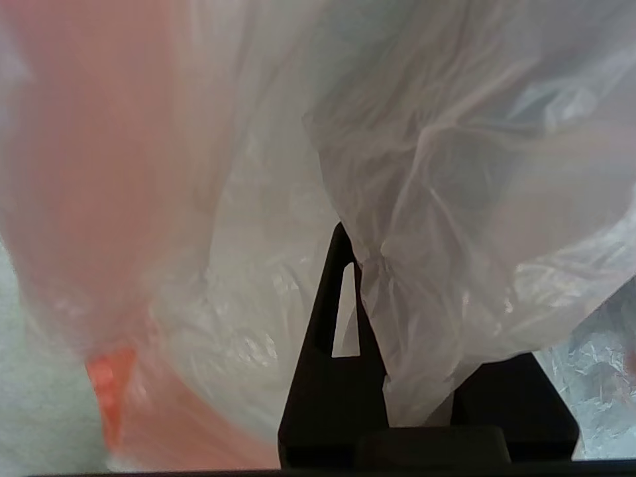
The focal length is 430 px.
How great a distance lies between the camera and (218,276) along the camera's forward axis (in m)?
0.280

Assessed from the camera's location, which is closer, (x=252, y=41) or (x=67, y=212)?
(x=252, y=41)

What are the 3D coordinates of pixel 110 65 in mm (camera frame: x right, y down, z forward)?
(-112, -94, 244)

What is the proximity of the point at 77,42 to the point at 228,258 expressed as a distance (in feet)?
0.464

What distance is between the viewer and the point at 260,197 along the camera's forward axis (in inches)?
9.48

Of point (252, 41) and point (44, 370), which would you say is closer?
point (252, 41)

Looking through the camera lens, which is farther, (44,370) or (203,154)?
(44,370)

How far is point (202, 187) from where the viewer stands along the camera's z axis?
262mm

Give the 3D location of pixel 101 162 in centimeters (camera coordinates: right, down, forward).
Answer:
(-13.0, -4.6, 27.2)

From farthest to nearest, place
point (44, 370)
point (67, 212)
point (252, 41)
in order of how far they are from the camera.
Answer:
point (44, 370)
point (67, 212)
point (252, 41)

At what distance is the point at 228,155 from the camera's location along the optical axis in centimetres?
24.5

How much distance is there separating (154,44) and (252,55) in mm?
57

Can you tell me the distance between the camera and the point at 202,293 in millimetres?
291

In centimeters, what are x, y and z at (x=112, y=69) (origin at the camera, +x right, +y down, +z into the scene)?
(-11.1, -9.2, 24.5)

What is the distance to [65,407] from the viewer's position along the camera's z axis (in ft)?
1.471

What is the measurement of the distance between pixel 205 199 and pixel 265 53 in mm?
94

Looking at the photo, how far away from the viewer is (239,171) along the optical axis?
9.62 inches

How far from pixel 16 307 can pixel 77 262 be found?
112mm

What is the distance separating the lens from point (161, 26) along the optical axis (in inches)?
8.97

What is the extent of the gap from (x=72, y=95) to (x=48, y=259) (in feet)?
0.414

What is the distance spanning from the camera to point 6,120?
0.281 m

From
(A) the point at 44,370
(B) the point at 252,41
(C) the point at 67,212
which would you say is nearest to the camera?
(B) the point at 252,41

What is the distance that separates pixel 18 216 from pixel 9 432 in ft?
0.881
